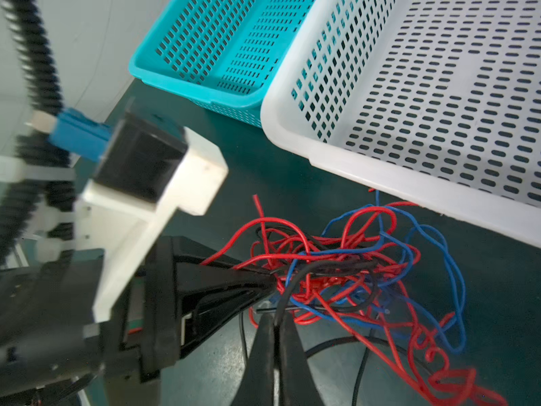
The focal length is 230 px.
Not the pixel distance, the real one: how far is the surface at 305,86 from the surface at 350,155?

About 9.0 cm.

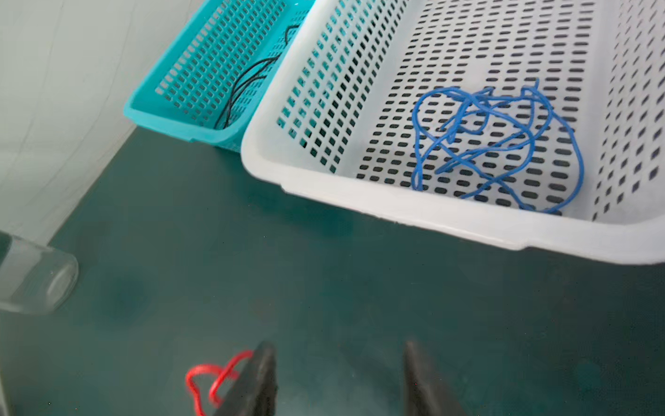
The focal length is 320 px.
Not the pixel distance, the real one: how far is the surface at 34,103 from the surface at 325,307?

About 61.8 cm.

